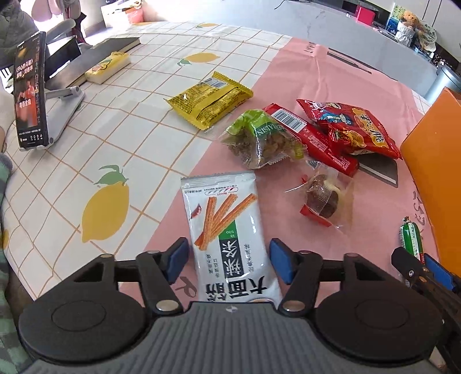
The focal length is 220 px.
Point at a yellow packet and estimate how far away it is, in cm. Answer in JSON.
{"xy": [207, 101], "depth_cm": 22.2}
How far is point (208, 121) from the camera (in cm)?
21.4
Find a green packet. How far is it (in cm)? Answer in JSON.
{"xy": [255, 138], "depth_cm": 16.6}
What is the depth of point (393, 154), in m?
0.193
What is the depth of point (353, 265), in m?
0.081
